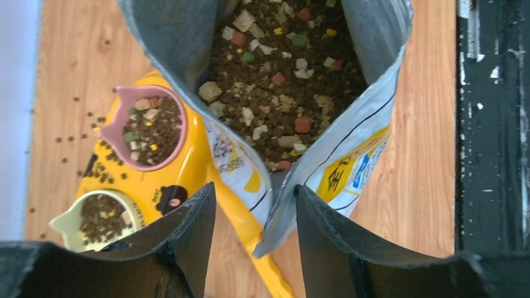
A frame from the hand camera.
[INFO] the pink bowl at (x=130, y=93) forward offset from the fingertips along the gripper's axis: 27.0 cm
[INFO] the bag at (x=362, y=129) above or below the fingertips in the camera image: above
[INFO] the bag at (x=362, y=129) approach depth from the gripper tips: 2.7 cm
